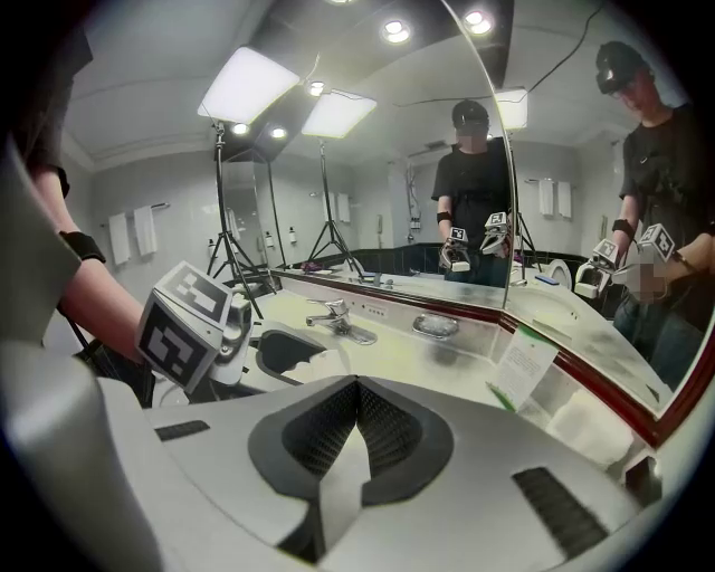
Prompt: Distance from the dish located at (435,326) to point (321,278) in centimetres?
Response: Around 53.3 cm.

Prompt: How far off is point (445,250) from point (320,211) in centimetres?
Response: roughly 159.8 cm

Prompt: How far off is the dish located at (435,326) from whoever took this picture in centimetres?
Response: That's 38.4 cm.

